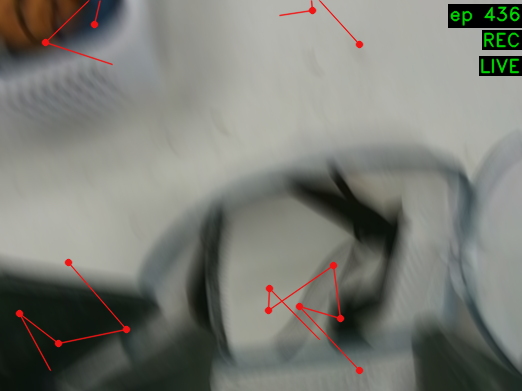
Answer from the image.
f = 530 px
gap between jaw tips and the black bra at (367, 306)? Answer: Approximately 5.9 in
